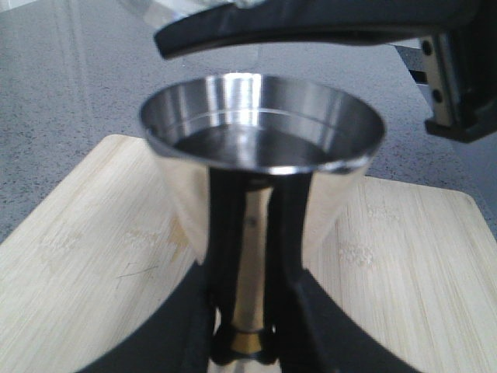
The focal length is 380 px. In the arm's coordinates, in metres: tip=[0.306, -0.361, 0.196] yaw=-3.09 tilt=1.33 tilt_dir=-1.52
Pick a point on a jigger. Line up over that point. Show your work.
Jigger: pixel (262, 155)
Spot straight below the gripper: (247, 279)
Offset right in the image ≈ 0.001 m
Offset up in the image ≈ -0.004 m
Image right, in the arm's axes = (cos(yaw), sin(yaw)) = (cos(-3.09), sin(-3.09)) = (-0.999, -0.052)
Image up, in the arm's axes = (-sin(yaw), cos(yaw)) = (0.052, -0.999)
Move = offset right × image right + offset up × image up = 0.001 × (-0.999, -0.052) + (-0.004) × (0.052, -0.999) = (-0.001, 0.004) m
New position = tip + move = (0.306, -0.361) + (-0.001, 0.004) = (0.305, -0.357) m
Distance to move = √((-0.001)² + 0.004²) = 0.004 m
Already lined up (within 0.02 m)? 0.004 < 0.02, so yes
